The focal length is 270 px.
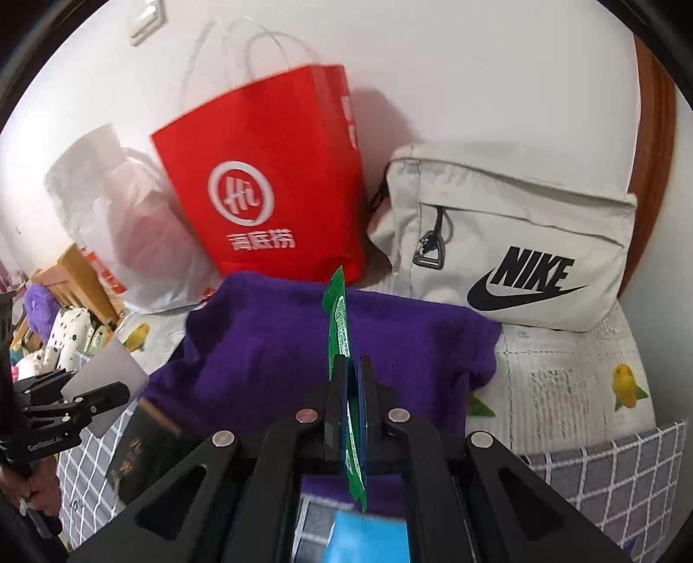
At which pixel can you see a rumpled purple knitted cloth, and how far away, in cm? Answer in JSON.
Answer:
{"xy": [281, 354], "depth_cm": 29.8}

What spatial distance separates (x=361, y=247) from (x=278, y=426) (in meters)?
0.279

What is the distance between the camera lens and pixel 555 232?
0.677 feet

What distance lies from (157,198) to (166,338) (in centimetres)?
23.4

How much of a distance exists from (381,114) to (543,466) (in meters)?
0.434

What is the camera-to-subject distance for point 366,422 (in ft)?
0.256

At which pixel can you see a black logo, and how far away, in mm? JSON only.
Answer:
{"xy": [509, 268], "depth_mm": 230}

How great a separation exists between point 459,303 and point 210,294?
1.206ft

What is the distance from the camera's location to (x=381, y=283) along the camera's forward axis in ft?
1.185

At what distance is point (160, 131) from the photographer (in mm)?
214

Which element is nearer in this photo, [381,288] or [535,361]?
[535,361]

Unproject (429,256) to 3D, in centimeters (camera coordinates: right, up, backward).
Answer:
(8.0, 3.9, -26.6)

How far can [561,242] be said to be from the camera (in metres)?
0.206

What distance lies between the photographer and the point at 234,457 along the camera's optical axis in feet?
0.197

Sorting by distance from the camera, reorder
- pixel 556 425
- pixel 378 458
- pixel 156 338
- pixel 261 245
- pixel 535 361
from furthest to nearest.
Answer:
pixel 156 338, pixel 261 245, pixel 535 361, pixel 556 425, pixel 378 458

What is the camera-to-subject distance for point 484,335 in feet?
0.812

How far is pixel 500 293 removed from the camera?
244mm

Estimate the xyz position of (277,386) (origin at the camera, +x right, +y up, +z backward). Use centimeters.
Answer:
(-8.0, -10.0, -26.8)

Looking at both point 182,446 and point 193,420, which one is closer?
point 182,446
